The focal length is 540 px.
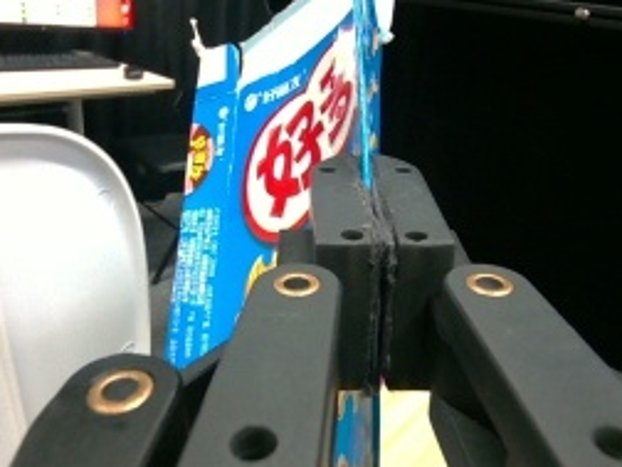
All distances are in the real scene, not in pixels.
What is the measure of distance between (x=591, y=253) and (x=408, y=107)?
536 millimetres

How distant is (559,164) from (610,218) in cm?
14.6

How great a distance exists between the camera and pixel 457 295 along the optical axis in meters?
0.07

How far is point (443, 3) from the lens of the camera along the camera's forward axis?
1168 mm

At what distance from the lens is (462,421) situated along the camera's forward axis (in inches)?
3.14

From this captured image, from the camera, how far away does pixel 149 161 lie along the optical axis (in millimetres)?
1910

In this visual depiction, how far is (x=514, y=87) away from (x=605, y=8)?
21.8cm

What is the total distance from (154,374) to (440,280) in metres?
0.05

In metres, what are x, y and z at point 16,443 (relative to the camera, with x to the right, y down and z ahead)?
(-0.089, 0.064, 0.165)

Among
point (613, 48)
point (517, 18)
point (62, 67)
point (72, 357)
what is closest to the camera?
point (72, 357)

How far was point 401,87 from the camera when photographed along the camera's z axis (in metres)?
1.32

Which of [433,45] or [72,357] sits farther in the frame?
[433,45]

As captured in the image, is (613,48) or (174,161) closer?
(613,48)

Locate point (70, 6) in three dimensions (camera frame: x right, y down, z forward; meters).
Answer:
(-0.808, -0.764, 1.772)

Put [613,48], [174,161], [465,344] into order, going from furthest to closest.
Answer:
[174,161] → [613,48] → [465,344]

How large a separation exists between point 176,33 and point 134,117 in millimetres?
411

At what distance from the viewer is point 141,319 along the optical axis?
0.20 meters

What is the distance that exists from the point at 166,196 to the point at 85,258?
94.33 inches

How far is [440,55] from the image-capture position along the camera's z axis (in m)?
1.21

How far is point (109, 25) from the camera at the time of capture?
1.88m

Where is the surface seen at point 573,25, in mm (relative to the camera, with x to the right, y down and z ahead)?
(505, -398, 997)

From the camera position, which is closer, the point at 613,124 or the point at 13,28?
the point at 613,124

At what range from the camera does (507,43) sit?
109.1 centimetres
